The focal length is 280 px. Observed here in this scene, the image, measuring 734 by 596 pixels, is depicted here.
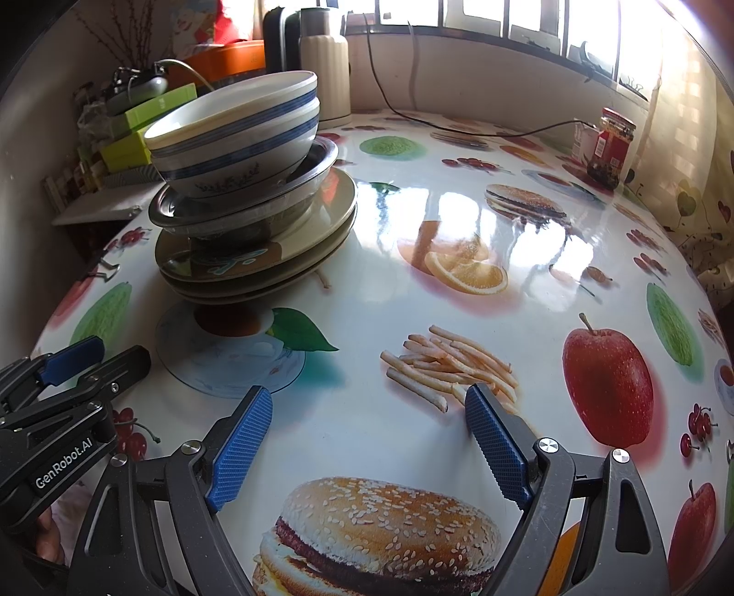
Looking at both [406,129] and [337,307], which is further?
[406,129]

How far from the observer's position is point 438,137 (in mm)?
363

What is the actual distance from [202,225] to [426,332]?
4.89 inches

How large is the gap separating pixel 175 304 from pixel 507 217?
268 millimetres

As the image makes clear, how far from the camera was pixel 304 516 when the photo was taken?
87 mm

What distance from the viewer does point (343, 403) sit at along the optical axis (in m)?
0.120

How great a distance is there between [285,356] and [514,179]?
305mm

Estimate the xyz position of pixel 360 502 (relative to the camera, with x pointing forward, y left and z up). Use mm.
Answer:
(92, 2, -74)

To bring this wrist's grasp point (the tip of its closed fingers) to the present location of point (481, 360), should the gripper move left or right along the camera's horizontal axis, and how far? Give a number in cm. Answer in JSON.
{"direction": "right", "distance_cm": 5.6}

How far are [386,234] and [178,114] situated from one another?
0.182 metres

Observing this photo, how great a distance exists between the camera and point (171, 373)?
0.128 meters

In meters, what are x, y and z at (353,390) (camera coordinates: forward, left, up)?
(0.123, 0.006, -0.035)

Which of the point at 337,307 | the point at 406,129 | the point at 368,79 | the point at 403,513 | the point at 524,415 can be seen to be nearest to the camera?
the point at 403,513

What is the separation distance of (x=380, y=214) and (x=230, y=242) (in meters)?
0.117

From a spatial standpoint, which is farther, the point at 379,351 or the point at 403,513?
the point at 379,351

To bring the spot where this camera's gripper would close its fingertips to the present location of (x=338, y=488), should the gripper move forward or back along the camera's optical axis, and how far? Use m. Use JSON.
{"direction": "back", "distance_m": 0.034}

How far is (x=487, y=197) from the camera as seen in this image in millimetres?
234

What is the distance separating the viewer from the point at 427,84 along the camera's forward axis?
0.462 metres

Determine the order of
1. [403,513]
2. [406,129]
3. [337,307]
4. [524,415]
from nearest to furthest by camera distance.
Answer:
[403,513] < [524,415] < [337,307] < [406,129]

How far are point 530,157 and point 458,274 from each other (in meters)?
0.345

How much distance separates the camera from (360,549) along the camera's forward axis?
79 mm

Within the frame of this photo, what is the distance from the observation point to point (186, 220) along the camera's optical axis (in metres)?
0.114

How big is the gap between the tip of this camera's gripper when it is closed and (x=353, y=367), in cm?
1.3

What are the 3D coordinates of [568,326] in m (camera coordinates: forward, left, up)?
(0.140, -0.123, -0.009)

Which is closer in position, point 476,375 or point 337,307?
point 476,375

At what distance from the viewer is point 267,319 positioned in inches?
5.92

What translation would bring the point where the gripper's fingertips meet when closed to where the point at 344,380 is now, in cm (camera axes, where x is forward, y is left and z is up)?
(-0.3, 1.1, 0.5)
